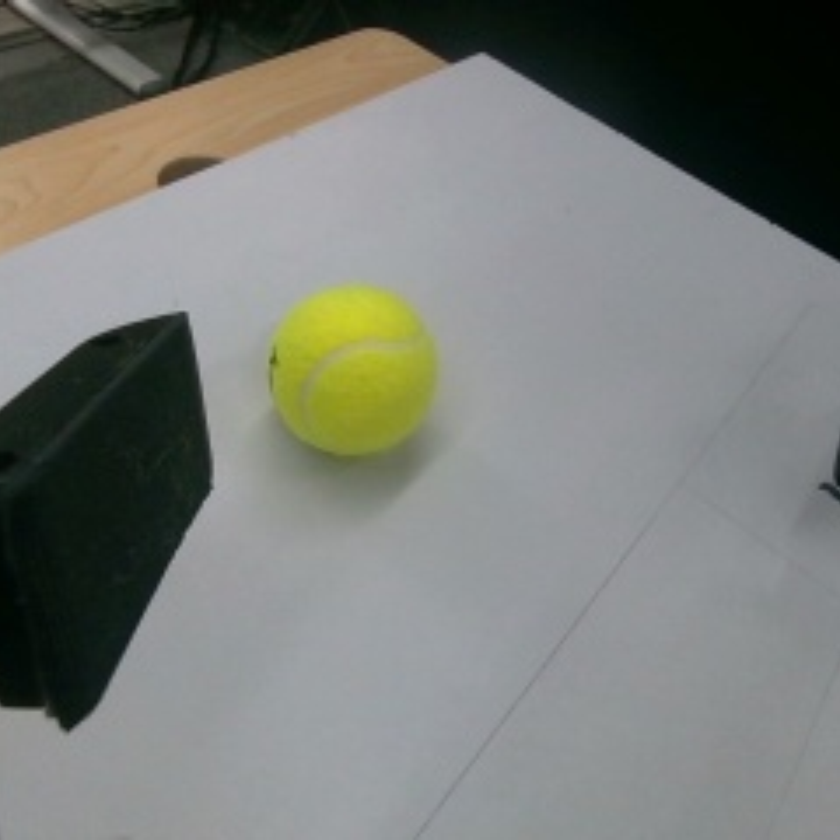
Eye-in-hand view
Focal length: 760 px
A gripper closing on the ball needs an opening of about six centimetres.
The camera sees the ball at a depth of twenty-seven centimetres.
